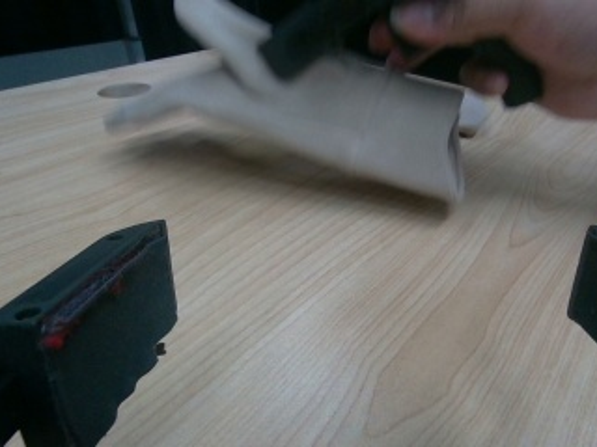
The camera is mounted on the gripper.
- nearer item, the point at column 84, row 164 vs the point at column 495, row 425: the point at column 495, row 425
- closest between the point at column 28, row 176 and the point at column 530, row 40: the point at column 530, row 40
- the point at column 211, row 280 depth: 19.1 cm
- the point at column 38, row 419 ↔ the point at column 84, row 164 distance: 26.0 cm
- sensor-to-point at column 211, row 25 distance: 22.9 cm
